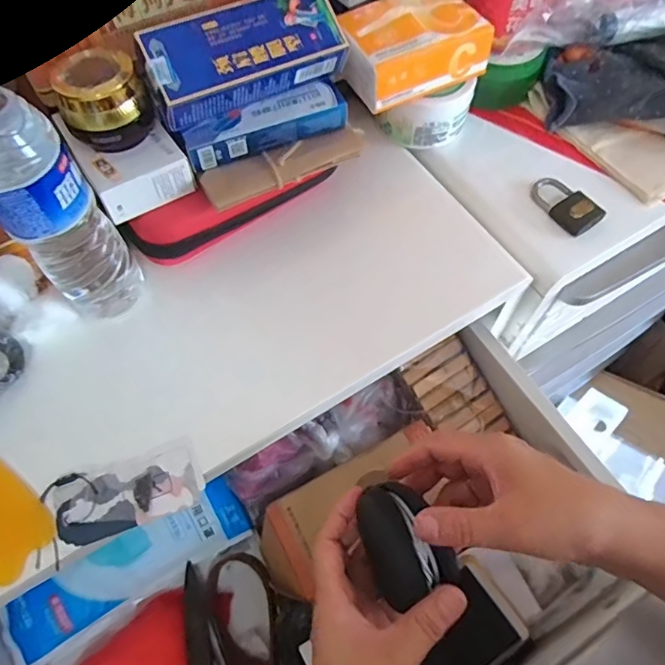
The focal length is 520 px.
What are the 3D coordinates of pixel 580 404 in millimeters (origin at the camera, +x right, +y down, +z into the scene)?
(537, 155, 1127)

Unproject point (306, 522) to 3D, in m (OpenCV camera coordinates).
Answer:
(-0.022, 0.164, 0.451)

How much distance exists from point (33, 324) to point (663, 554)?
45.5 centimetres

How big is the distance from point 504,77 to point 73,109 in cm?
40.3

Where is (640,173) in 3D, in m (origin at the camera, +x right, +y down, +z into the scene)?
(0.301, -0.156, 0.508)

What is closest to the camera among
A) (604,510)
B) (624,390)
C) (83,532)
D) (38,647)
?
(604,510)

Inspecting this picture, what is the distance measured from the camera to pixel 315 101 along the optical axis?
1.433ft

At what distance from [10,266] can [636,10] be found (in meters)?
0.597

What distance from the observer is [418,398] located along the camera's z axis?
1.648ft

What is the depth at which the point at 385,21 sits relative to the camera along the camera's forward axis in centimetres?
44.5

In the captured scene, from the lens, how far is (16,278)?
1.344 ft

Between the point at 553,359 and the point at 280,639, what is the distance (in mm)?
888

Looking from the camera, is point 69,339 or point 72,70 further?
point 69,339

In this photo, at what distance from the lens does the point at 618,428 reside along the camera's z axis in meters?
1.088

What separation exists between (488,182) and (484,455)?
312 millimetres

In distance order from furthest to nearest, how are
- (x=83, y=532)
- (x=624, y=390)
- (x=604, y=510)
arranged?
(x=624, y=390)
(x=83, y=532)
(x=604, y=510)

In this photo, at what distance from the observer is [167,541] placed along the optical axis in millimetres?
456

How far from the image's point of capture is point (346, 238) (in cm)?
52.8

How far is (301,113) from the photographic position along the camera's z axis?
0.433 meters

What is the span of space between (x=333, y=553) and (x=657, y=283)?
36.89 inches

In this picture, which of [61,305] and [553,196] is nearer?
[61,305]

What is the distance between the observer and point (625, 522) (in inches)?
11.02
